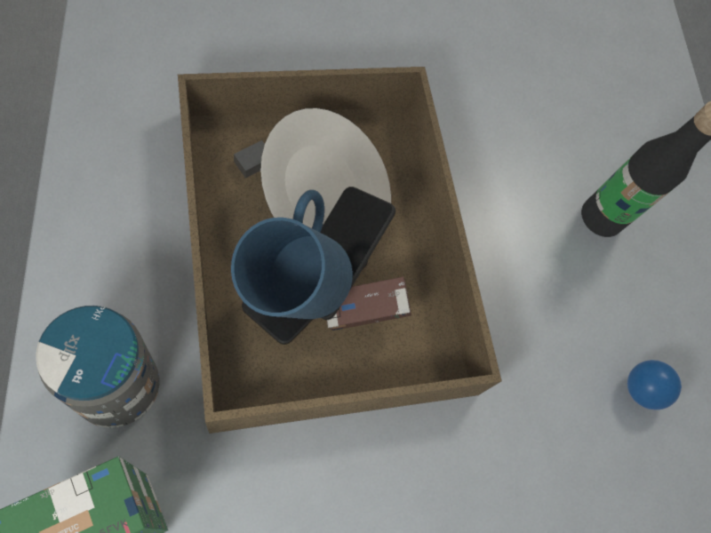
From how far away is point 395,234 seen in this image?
803 millimetres

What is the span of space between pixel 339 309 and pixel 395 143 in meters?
0.264

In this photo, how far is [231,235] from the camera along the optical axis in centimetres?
76.8

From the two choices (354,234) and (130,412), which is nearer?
(130,412)

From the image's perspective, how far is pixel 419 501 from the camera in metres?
0.690

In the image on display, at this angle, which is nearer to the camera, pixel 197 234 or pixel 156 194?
pixel 197 234

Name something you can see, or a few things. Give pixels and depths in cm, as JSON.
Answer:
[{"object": "mug", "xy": [291, 266], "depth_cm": 69.5}, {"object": "ball", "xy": [654, 385], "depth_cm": 72.7}, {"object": "box", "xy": [372, 304], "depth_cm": 70.1}, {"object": "jar", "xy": [98, 366], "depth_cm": 55.2}]

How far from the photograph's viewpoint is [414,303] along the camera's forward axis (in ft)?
2.533

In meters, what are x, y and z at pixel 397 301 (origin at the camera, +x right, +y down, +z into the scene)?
(0.045, 0.037, 0.697)

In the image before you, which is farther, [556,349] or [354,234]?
[556,349]

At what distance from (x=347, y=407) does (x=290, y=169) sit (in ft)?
0.907

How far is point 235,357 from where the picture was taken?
0.715 meters

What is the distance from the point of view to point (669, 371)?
733mm

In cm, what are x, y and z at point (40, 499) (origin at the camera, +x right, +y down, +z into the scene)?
(-23.3, 17.3, 48.5)

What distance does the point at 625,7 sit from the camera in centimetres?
102.0

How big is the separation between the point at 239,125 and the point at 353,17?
0.247m

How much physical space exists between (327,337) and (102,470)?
11.79 inches

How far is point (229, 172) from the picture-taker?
79.9 cm
